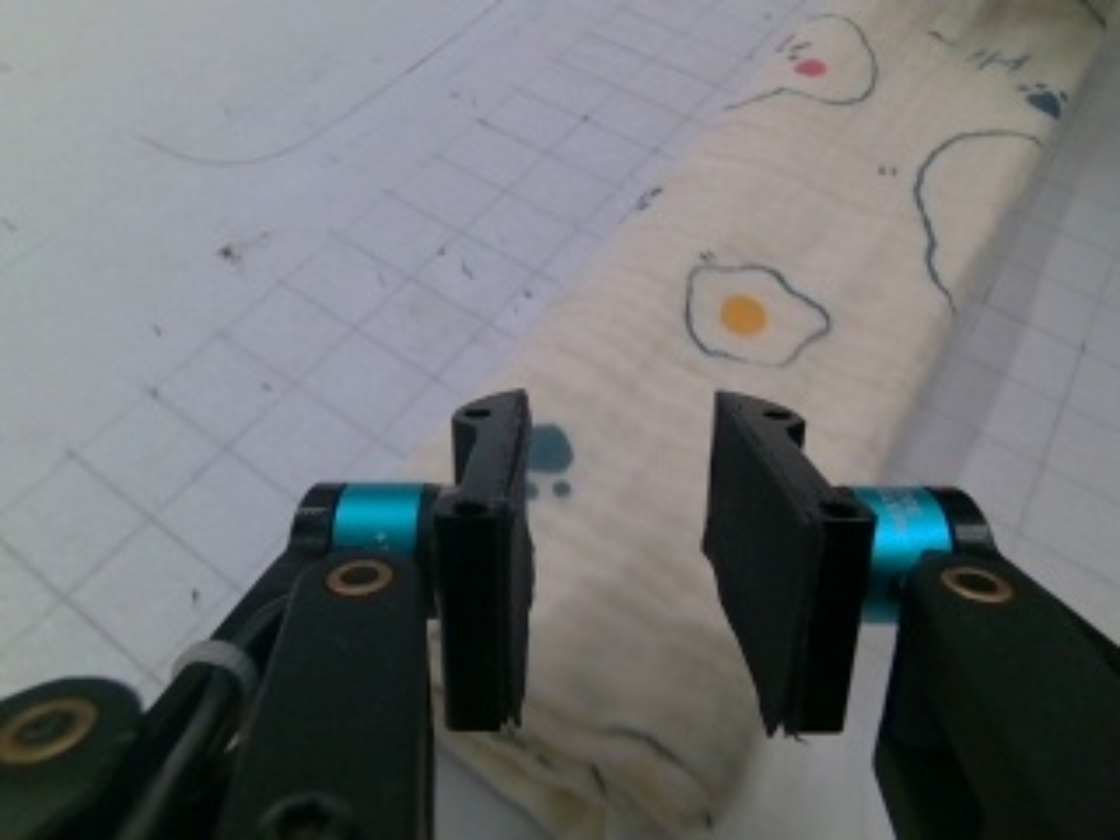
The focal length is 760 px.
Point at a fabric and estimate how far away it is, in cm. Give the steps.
Pixel: (775, 288)
Opposite edges: (571, 291), (888, 447)
Span in pixels = √((888 − 571)² + (447 − 291)²) = 353 px
Physical span ≈ 7.1 cm
Distance from the camera = focal length × physical span ÷ span in pixels = 760 × 7.1 ÷ 353 = 15.3 cm
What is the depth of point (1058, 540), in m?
0.15
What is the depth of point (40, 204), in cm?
19.4
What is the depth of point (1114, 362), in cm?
17.9
